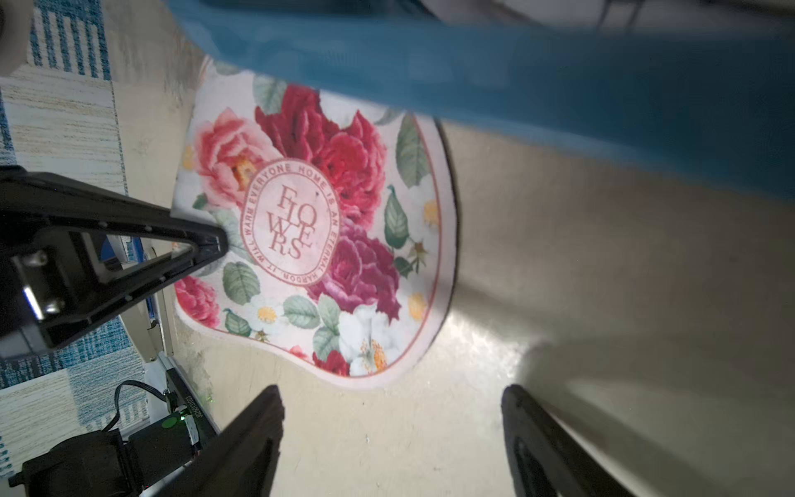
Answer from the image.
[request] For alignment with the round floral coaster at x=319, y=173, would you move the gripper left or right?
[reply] Left.
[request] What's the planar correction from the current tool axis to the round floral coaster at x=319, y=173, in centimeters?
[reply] 3.7 centimeters left, 5.7 centimeters up.
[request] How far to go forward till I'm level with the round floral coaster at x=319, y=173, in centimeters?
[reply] 7.3 centimeters.
